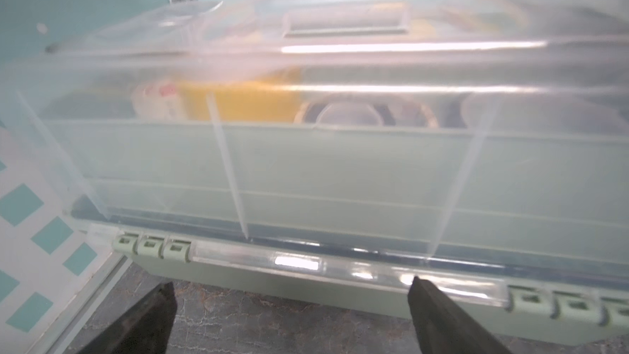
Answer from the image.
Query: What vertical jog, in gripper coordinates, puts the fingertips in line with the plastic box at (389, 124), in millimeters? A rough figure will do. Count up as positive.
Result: +57
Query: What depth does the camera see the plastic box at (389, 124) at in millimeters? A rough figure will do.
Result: 97
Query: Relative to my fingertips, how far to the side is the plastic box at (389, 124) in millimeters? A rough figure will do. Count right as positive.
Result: +40
